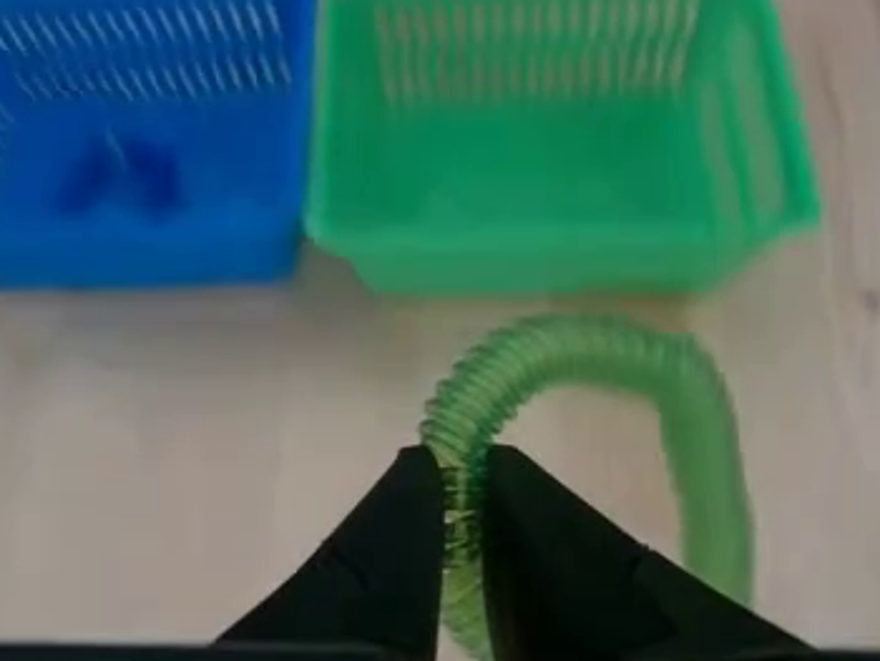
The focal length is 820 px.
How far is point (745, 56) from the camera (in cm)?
27.7
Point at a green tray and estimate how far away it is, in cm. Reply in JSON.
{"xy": [564, 142], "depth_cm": 31.7}
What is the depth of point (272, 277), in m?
0.30
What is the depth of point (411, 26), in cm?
30.1
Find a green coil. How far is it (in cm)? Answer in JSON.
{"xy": [509, 375], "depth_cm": 10.3}
